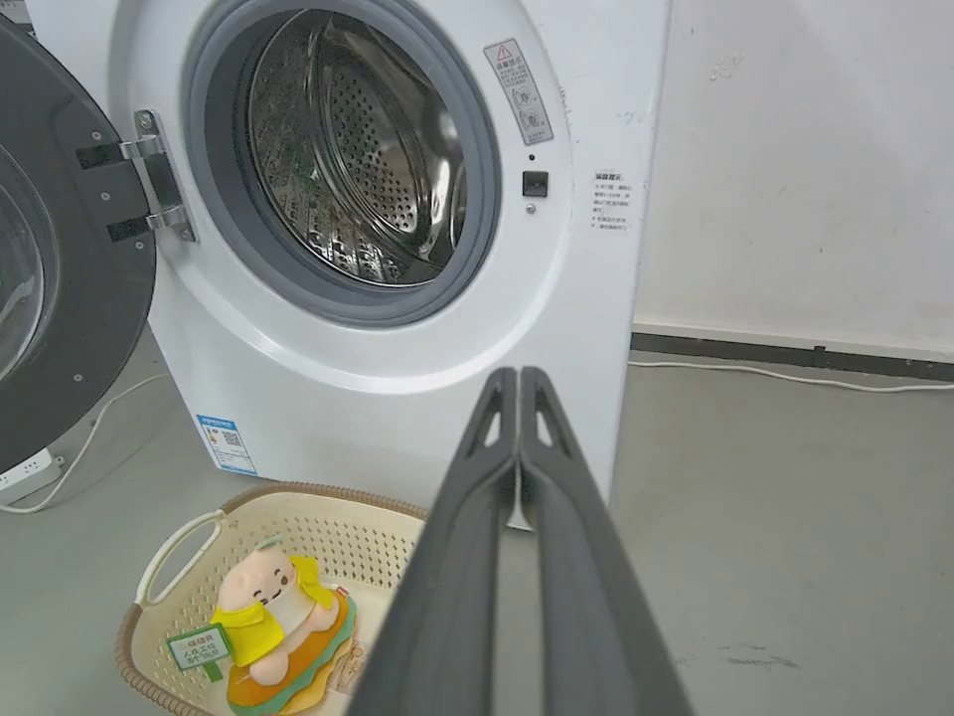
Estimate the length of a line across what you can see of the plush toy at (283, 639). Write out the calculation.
Actual span: about 13.4 cm
Edge pixels: (216, 604), (332, 666)
Span in pixels = sqrt((332 - 216)^2 + (666 - 604)^2) = 132 px
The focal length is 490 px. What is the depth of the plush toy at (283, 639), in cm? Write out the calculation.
Distance = focal length * actual span / span in pixels = 490 * 13.4 / 132 = 49.7 cm
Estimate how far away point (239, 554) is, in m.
0.556
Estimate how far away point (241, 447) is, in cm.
71.0
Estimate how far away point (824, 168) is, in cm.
80.3
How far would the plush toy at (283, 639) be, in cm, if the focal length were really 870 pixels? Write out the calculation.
Distance = focal length * actual span / span in pixels = 870 * 13.4 / 132 = 88.3 cm
